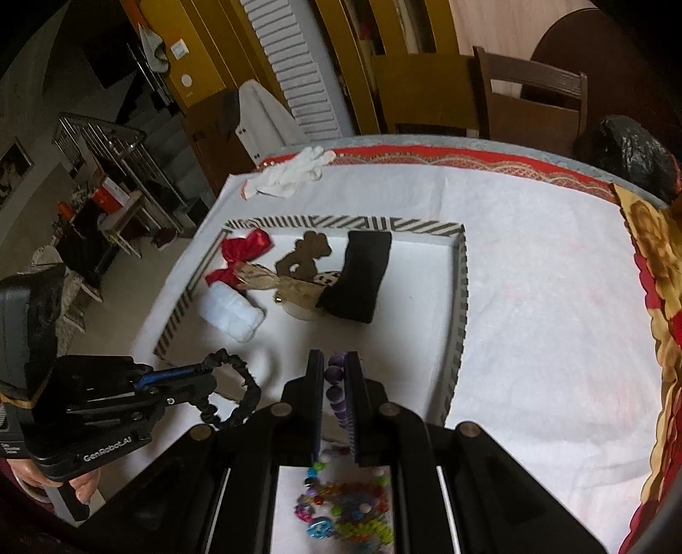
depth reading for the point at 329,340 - 0.26 m
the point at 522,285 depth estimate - 0.22 m
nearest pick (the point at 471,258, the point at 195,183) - The point at 471,258
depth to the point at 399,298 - 0.26 m
